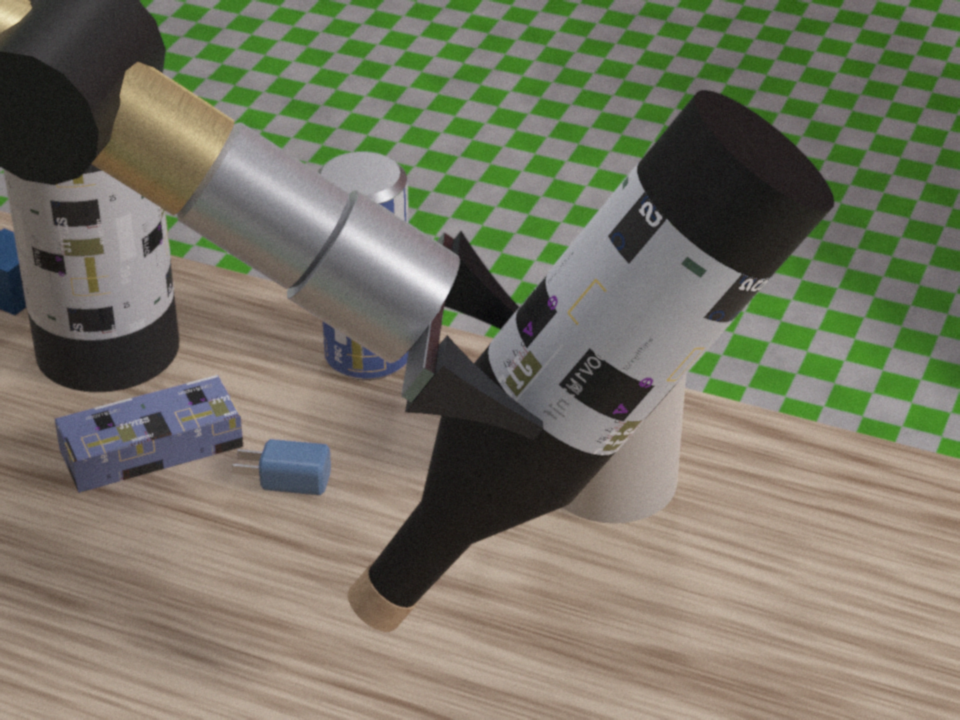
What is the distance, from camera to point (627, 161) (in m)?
2.947

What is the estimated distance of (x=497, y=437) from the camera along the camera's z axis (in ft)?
3.032

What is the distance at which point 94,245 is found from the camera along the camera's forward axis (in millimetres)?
1179

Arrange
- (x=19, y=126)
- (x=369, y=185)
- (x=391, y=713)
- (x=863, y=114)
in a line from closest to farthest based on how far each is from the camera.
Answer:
(x=19, y=126) < (x=391, y=713) < (x=369, y=185) < (x=863, y=114)

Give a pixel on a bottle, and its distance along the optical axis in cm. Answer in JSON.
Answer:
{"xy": [608, 335], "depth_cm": 89.2}

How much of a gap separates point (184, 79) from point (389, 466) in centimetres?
202.7

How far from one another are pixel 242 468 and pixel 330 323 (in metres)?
0.275

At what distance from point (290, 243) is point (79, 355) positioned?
0.374 meters

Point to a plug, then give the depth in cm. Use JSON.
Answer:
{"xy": [289, 466], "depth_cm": 116.0}

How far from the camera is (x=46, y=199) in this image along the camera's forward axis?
116.0 centimetres

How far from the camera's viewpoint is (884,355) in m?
2.602

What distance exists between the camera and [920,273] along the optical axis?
2737 mm

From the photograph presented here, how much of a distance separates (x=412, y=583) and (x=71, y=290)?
1.071 ft

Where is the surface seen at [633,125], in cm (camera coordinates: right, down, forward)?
(22.3, -34.0, 302.2)

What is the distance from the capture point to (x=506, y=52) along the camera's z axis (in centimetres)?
318.5

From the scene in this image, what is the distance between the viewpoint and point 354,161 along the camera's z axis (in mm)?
1197

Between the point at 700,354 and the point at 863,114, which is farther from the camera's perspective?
the point at 863,114

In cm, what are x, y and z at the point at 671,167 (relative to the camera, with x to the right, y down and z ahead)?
(8.0, -8.1, 87.1)

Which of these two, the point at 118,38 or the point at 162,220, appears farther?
the point at 162,220
